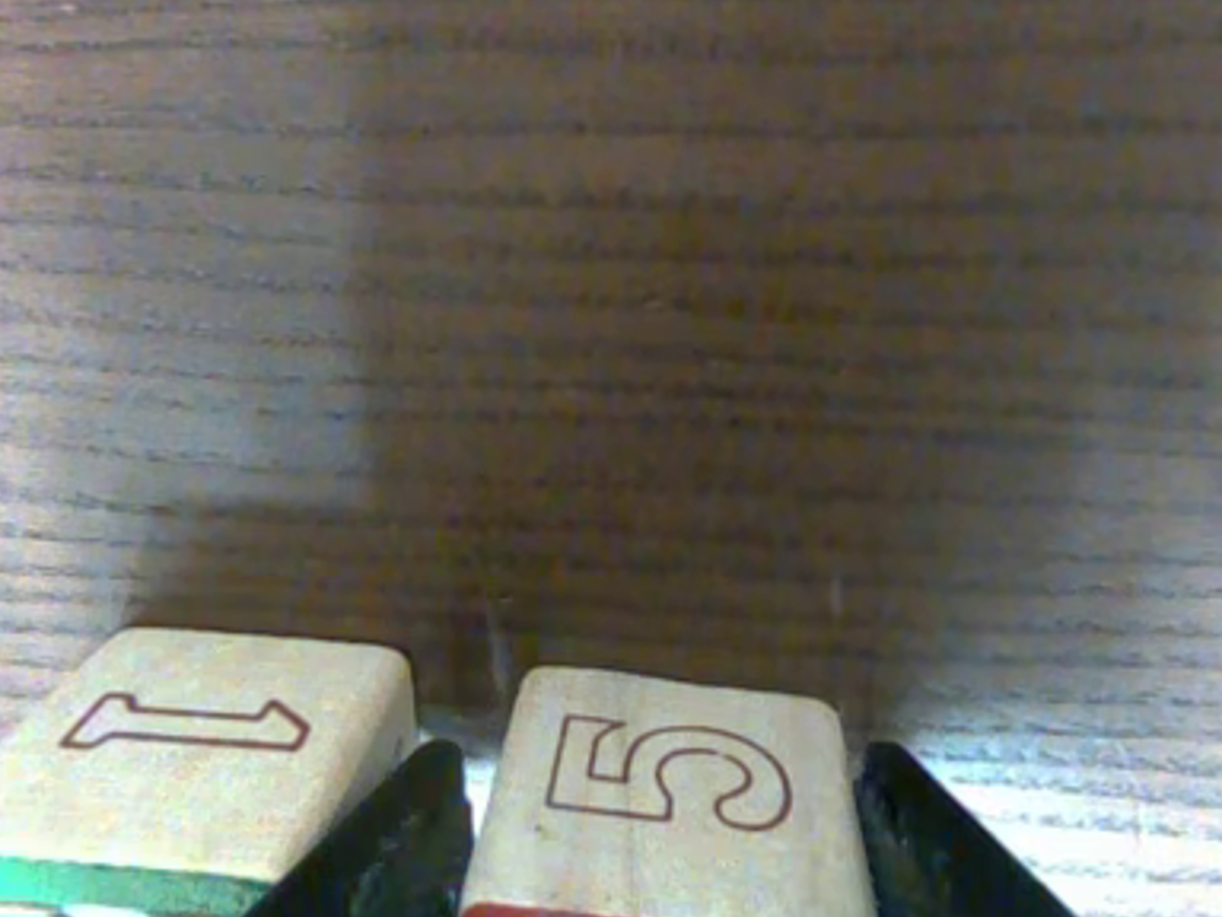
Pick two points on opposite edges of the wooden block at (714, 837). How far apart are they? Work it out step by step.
True span ≈ 2.9 cm
Edges: (478, 837), (860, 837)
Span in pixels = 860 − 478 = 382 px
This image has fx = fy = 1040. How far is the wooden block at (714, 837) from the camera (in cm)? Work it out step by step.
Distance from the camera = focal length × true span ÷ span in pixels = 1040 × 2.9 ÷ 382 = 7.9 cm
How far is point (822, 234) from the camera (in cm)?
8.3
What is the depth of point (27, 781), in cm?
7.8
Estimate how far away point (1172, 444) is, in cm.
8.7
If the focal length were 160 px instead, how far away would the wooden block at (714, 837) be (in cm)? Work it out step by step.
Distance from the camera = focal length × true span ÷ span in pixels = 160 × 2.9 ÷ 382 = 1.2 cm
